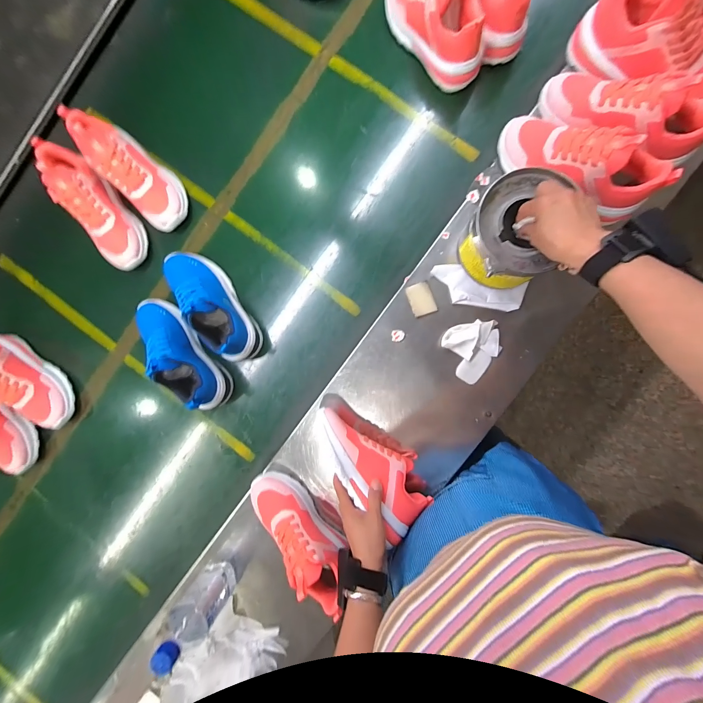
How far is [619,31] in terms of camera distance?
1.424ft

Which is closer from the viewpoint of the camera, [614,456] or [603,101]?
[603,101]

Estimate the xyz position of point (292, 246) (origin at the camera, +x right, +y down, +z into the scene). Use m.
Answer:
(-0.114, -0.201, 0.589)

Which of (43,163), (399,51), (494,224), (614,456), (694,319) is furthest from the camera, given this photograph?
(614,456)

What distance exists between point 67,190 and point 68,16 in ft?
1.302

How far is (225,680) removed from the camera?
516mm

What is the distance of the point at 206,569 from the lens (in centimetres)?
54.4

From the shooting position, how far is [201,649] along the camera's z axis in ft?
1.705

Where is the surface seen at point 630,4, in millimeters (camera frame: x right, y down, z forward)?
(392, -487, 431)

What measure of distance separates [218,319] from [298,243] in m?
0.206

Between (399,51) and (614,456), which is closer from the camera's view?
(399,51)

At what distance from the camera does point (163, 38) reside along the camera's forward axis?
2.095 ft

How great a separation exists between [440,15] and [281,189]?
1.183ft

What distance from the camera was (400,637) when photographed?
0.238 m

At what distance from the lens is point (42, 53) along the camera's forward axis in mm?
591

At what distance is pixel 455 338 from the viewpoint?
1.664ft

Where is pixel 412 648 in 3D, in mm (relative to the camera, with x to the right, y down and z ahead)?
(45, 216, 224)

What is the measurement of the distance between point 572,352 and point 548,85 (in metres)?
0.951

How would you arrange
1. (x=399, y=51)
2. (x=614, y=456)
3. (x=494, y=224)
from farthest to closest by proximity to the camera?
(x=614, y=456), (x=399, y=51), (x=494, y=224)

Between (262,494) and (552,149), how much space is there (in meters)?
0.698

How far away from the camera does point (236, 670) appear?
518 mm

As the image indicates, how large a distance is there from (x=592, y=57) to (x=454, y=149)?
0.223 m
